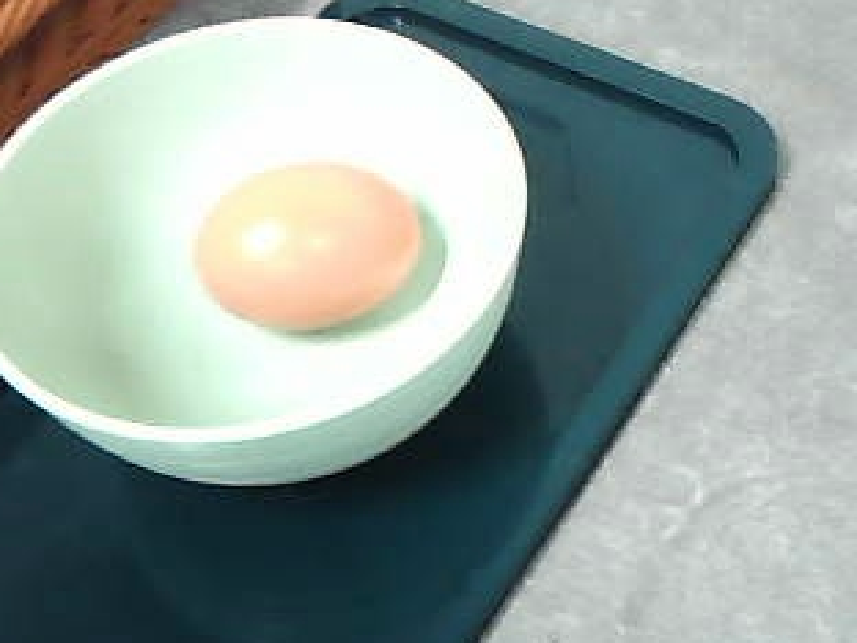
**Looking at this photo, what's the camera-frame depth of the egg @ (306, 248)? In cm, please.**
31.6

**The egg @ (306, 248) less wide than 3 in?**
yes

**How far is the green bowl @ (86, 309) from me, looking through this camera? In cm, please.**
32.8

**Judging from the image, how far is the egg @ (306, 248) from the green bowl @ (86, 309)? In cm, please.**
6.3

